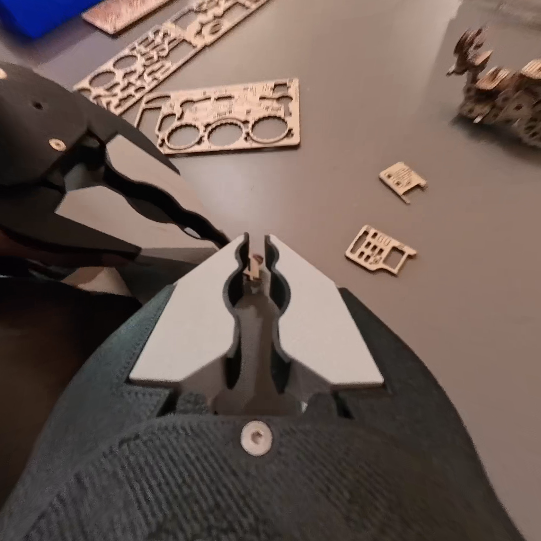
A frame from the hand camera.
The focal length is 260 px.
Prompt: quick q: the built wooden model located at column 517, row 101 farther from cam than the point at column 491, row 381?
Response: Yes.

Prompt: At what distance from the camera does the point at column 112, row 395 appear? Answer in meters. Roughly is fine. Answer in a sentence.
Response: Seen from the camera, the point at column 112, row 395 lies at a depth of 0.06 m.

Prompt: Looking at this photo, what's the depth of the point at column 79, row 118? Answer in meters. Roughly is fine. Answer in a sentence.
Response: In this image, the depth of the point at column 79, row 118 is roughly 0.13 m.

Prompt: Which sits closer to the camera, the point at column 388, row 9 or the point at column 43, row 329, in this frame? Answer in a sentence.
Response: Weighing the point at column 388, row 9 against the point at column 43, row 329 for camera distance, the nearer is the point at column 43, row 329.

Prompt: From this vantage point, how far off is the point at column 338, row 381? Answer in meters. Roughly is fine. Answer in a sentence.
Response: The z-distance from the camera to the point at column 338, row 381 is 0.07 m.

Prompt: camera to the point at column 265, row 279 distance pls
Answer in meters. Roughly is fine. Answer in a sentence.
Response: Along the camera's viewing axis, the point at column 265, row 279 is 0.18 m out.

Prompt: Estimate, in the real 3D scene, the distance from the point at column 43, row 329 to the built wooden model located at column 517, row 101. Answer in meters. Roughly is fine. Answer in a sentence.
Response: In the real scene, the point at column 43, row 329 and the built wooden model located at column 517, row 101 are separated by 0.35 m, point to point.

